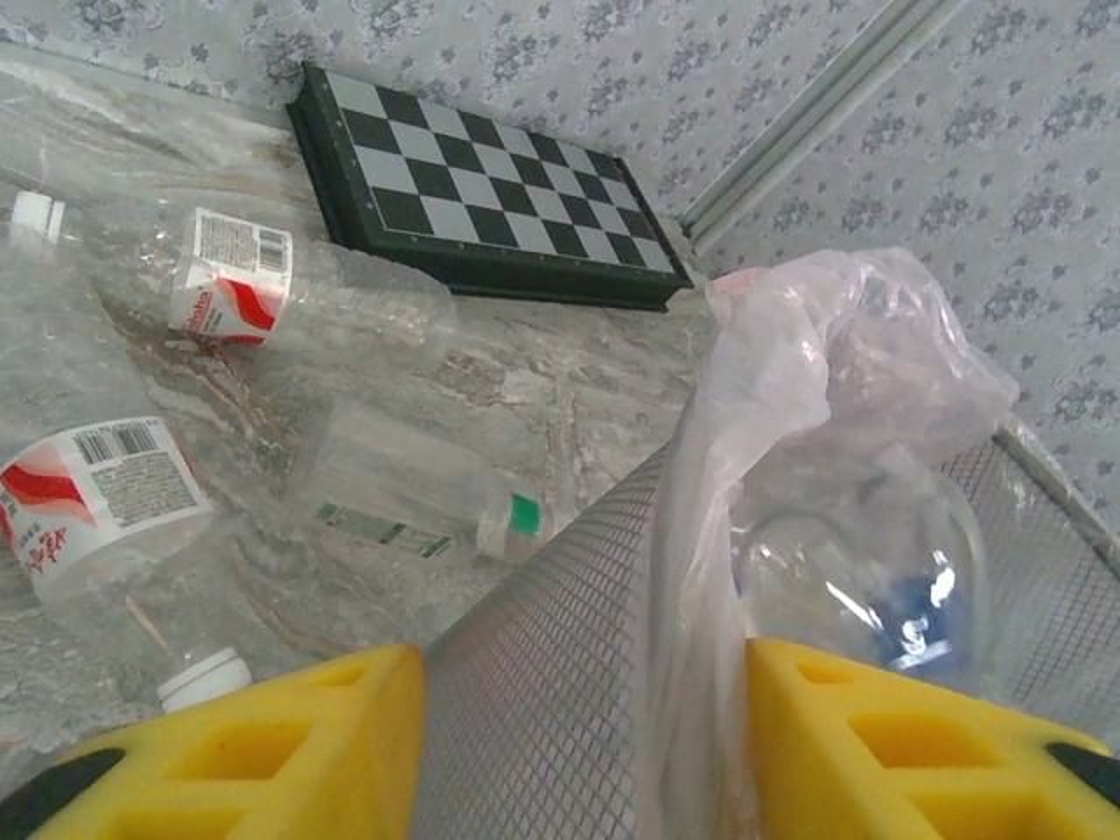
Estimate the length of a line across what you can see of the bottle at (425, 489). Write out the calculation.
Physical size ≈ 6.6 cm
Edge pixels: (399, 550), (446, 442)
Apparent size = √((446 - 399)² + (550 - 442)²) = 118 px
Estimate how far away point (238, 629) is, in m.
0.321
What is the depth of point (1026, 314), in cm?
65.4
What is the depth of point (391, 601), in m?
0.374
